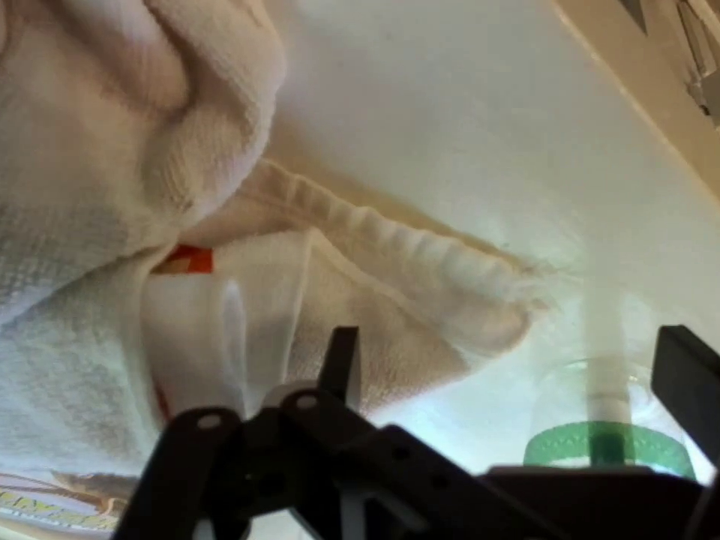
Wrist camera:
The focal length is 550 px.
Input: So how far away from us is the counter near x=411, y=98 in this picture?
Output: It's about 5.9 inches away.
Input: In terms of distance from the camera, does the spot at pixel x=207, y=400 exceed the towel near x=97, y=195? Yes or no?
Output: yes
Input: For this image, is the spot at pixel x=200, y=181 less than 4.4 inches away from the camera? Yes or no?
Output: no
Input: Depth order question: does the spot at pixel x=155, y=508 come after the spot at pixel x=430, y=430 going away from the camera? Yes or no?
Output: no
Input: Depth of the spot at pixel x=66, y=329 from the viewer?
Output: Looks like 5.2 inches.
Input: Depth order question: does the spot at pixel x=122, y=245 come after the spot at pixel x=280, y=98 going away from the camera? Yes or no?
Output: no
